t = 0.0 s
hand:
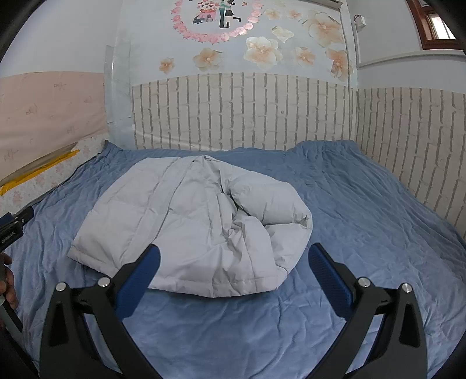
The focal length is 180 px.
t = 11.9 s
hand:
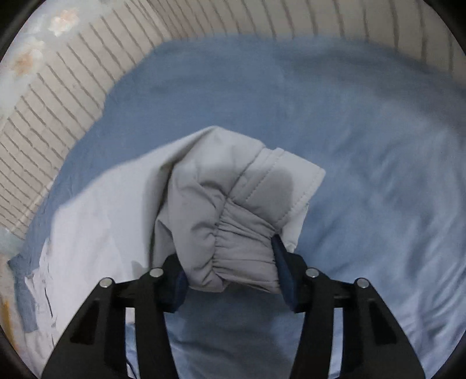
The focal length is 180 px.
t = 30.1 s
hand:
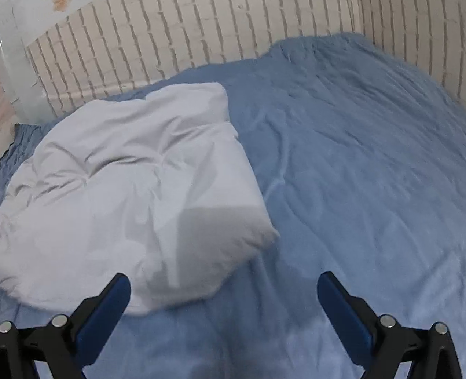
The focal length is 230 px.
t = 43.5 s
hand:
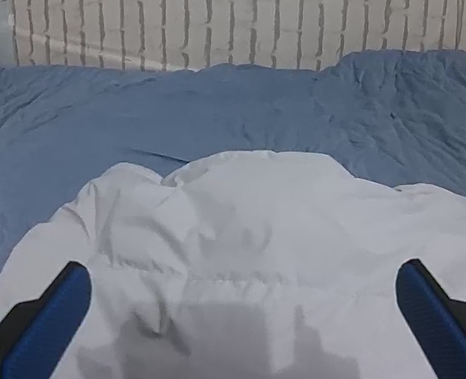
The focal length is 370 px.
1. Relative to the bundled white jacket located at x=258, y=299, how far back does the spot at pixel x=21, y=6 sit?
~98.8 centimetres.
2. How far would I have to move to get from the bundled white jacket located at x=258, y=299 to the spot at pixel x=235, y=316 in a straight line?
~2.0 centimetres.
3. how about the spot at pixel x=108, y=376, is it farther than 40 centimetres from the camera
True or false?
False.
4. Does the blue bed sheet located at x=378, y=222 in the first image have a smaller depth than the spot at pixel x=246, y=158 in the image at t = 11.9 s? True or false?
False.
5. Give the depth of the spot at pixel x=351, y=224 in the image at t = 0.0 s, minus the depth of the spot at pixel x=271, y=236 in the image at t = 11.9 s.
39.2 centimetres.
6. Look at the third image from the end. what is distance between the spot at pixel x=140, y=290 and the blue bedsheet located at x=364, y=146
~25.1 centimetres.
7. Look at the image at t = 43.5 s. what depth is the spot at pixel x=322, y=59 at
~124.4 centimetres.
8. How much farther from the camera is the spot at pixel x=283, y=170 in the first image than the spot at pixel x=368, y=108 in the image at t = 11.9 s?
72.4 centimetres.
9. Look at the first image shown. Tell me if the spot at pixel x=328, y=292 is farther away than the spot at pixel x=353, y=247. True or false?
False.
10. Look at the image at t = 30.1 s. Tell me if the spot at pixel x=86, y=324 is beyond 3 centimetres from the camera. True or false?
True.
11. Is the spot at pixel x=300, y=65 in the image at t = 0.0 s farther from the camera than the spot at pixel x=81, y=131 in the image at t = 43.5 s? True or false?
True.
